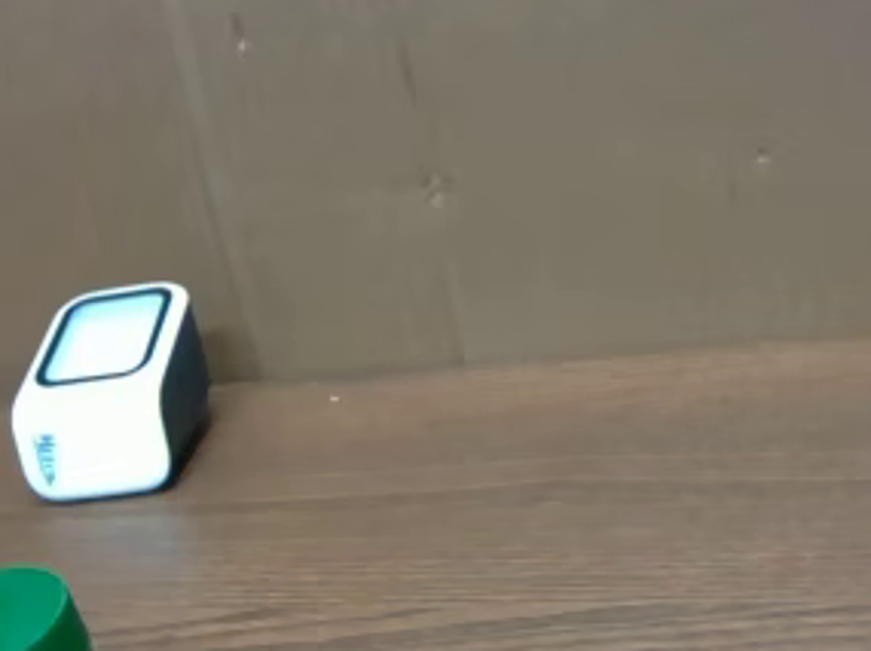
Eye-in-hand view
Query: If you swept your gaze across the photo from one side edge to the other, which edge, right or left, should you start from to reach the white box-shaped scanner as late as possible?
Result: right
Query: If the camera were level and pointing due north, would the white box-shaped scanner be toward the west or east?
Result: west
